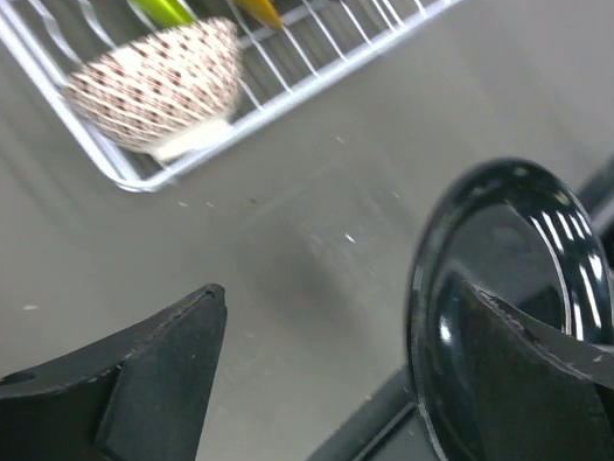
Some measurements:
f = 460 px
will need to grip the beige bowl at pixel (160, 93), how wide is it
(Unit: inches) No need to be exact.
Approximately 4 inches.
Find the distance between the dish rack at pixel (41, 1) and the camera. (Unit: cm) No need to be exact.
Maybe 35 centimetres.
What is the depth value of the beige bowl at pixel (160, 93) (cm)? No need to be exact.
25 centimetres, roughly.
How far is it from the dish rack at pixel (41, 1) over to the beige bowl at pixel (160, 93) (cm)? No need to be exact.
approx 19 centimetres
